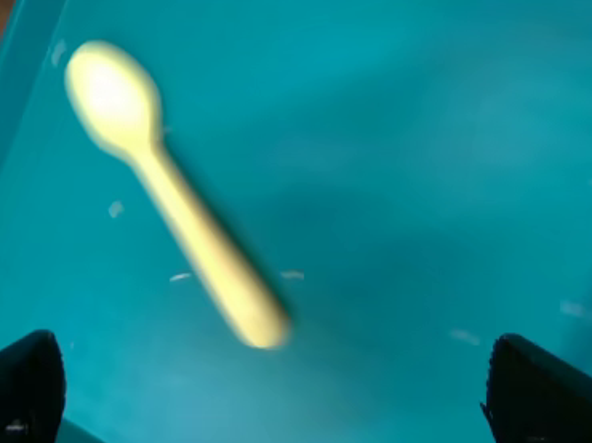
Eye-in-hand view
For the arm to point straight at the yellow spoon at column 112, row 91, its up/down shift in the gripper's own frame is 0.2in up.
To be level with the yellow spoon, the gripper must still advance 6.3in.
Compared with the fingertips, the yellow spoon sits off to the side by 3.0in left.
